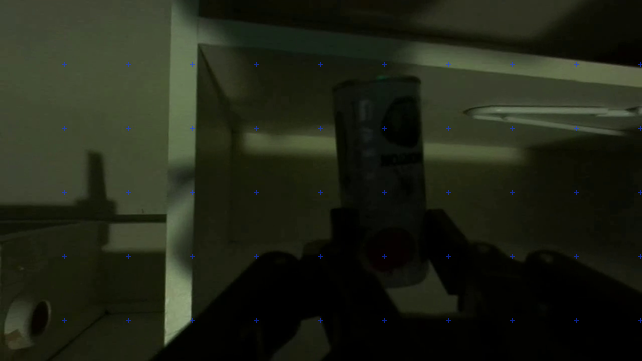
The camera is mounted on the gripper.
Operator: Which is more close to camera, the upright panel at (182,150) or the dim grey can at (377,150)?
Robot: The dim grey can.
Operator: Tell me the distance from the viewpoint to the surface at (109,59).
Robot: 54.2 cm.
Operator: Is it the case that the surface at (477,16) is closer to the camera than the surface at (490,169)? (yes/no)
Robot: Yes.
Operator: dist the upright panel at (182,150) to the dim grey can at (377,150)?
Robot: 9.9 cm.
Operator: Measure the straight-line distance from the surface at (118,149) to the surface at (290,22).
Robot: 32.5 cm.
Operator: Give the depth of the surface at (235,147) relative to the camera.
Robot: 55.9 cm.
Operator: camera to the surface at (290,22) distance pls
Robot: 57.7 cm.
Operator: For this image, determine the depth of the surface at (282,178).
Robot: 57.2 cm.
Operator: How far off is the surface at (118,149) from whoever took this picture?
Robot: 55.0 cm.
